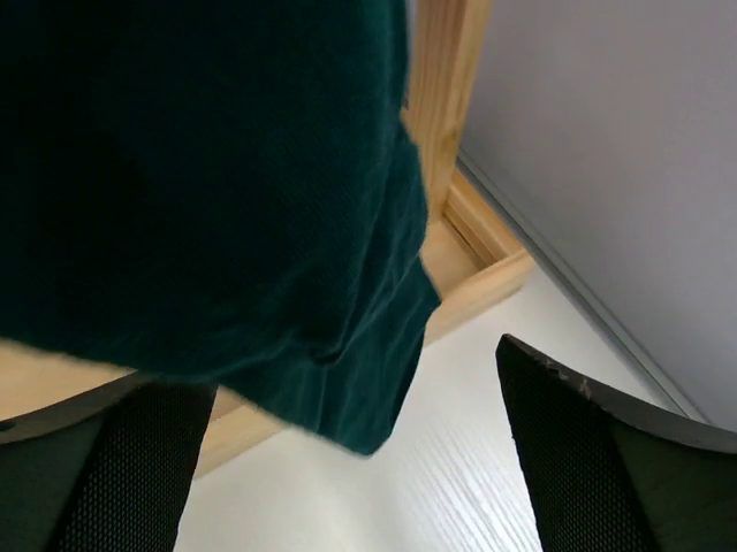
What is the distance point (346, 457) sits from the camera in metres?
0.33

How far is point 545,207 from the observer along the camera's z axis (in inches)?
16.49

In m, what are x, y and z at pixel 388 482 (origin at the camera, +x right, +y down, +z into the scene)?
(0.014, 0.145, 0.321)

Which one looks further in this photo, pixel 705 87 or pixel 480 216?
pixel 480 216

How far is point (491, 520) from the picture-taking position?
0.31m

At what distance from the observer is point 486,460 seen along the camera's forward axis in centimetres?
32.7

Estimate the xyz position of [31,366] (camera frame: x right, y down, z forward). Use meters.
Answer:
(-0.272, 0.070, 0.360)

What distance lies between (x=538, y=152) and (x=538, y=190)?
3.8 centimetres

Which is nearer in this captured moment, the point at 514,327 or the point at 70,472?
the point at 70,472

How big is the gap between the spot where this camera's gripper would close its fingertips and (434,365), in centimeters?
22.3

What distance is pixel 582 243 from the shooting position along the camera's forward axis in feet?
1.30

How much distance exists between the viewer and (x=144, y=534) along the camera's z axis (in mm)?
98

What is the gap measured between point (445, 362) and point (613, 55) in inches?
9.61

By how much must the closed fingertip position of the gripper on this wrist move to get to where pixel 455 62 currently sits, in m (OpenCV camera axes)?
(0.055, -0.148, 0.114)

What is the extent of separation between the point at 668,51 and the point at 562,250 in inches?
7.46

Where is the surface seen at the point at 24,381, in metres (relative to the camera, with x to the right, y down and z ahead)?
(-0.273, 0.081, 0.354)

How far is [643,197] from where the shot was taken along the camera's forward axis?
32.1 centimetres

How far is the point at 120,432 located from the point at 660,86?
1.077ft

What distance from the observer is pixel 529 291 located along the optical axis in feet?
1.27

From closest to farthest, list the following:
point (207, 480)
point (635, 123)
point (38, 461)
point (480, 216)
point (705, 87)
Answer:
point (38, 461)
point (705, 87)
point (635, 123)
point (207, 480)
point (480, 216)

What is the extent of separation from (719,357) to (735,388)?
2.5 centimetres

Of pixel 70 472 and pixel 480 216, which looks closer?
pixel 70 472

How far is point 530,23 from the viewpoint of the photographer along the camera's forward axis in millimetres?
336

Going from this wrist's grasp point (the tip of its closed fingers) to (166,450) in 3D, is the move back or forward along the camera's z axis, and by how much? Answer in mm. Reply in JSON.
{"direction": "back", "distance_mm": 41}

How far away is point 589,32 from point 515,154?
0.14 m

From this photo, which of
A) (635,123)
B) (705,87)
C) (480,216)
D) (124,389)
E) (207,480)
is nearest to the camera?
(124,389)

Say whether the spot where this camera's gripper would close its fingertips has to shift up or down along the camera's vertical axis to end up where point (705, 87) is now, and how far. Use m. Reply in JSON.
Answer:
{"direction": "up", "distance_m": 0.128}
